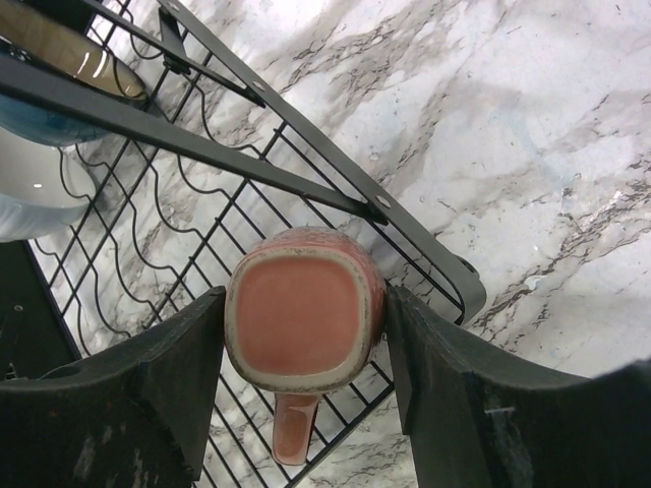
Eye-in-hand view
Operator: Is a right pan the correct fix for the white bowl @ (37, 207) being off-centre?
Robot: no
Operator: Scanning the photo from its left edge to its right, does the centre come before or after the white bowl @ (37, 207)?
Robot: after
